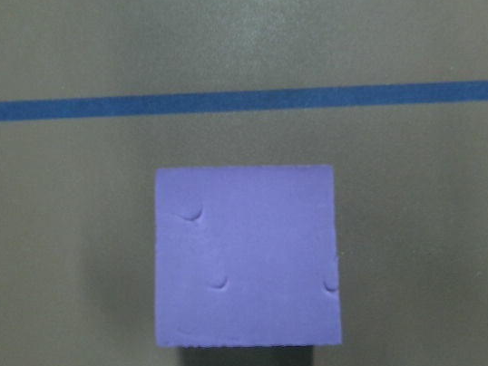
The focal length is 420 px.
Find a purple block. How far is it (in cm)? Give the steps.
Position in the image: (247, 255)
Edges: (155, 257), (336, 254)
Size in the image = √((336 − 155)² + (257 − 254)²) = 181 px
Actual size ≈ 6.1 cm
Depth = focal length × actual size / size in the image = 420 × 6.1 / 181 = 14.2 cm
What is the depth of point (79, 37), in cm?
21.1
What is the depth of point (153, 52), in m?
0.21
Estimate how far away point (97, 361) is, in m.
0.20
